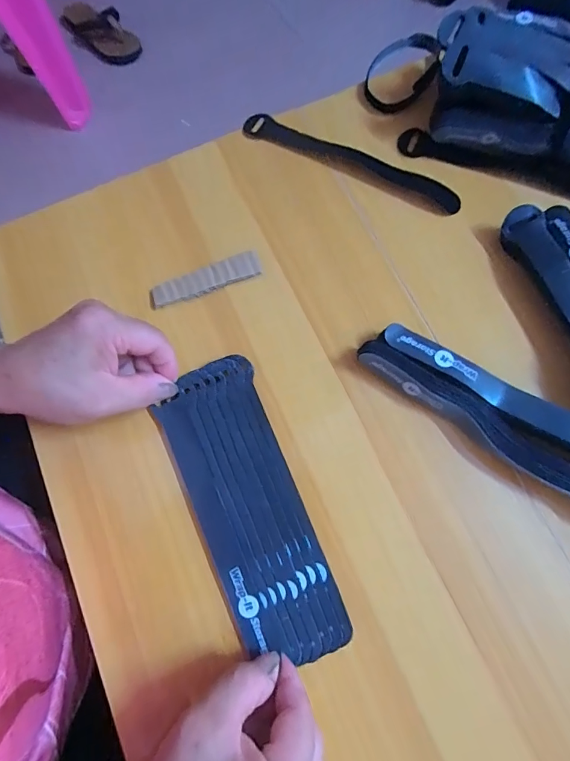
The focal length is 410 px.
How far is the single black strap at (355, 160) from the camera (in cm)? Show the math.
Endpoints: (245, 122), (460, 204)
Real size ≈ 19.3 cm
Apparent size = √((460 − 245)² + (204 − 122)²) = 230 px
Depth = focal length × real size / apparent size = 410 × 19.3 / 230 = 34.4 cm
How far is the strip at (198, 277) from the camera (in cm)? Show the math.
Endpoints: (150, 300), (259, 261)
Real size ≈ 8.9 cm
Apparent size = √((259 − 150)² + (300 − 261)²) = 116 px
Depth = focal length × real size / apparent size = 410 × 8.9 / 116 = 31.5 cm
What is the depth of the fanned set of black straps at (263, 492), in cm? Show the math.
Endpoints: (194, 370), (308, 664)
Real size ≈ 21.3 cm
Apparent size = √((308 − 194)² + (664 − 370)²) = 315 px
Depth = focal length × real size / apparent size = 410 × 21.3 / 315 = 27.7 cm
